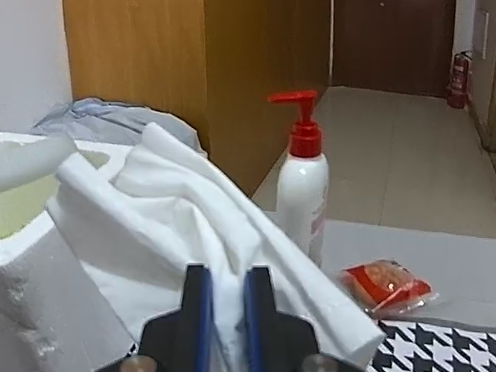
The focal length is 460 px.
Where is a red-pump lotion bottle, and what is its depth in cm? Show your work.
Position in the image: (304, 175)
Edges: (278, 179), (329, 176)
Size in the image = sqrt((329 - 278)^2 + (179 - 176)^2) = 51 px
Real size: about 4.2 cm
Depth = focal length * real size / size in the image = 460 * 4.2 / 51 = 37.9 cm
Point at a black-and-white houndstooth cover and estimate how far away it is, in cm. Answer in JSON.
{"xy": [485, 369], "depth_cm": 30.1}
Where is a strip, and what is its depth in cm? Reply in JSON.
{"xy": [18, 167], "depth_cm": 16.4}
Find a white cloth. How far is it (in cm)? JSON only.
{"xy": [195, 227], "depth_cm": 12.6}
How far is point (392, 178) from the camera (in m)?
2.19
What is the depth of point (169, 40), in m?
1.43
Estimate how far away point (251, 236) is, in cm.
12.8
